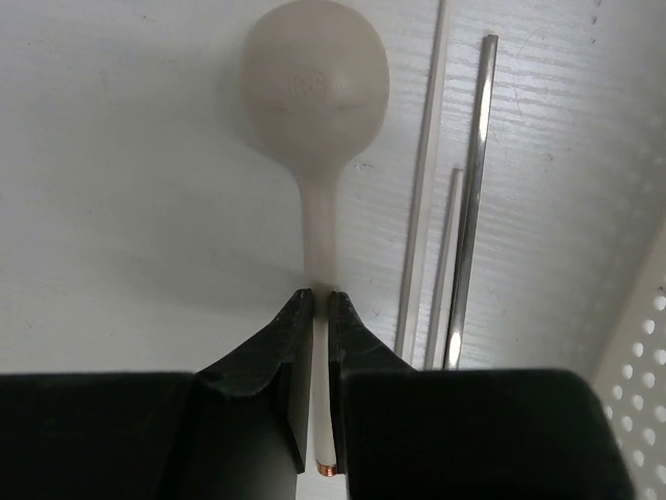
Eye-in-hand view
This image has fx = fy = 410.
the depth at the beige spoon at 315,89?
~11.1 centimetres
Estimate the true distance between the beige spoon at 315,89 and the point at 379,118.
~2.7 centimetres
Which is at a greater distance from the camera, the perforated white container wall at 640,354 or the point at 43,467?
The perforated white container wall at 640,354
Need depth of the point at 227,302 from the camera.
~15.5 centimetres
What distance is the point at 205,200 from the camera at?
~14.2 centimetres
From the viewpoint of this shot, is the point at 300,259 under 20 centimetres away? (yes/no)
Yes
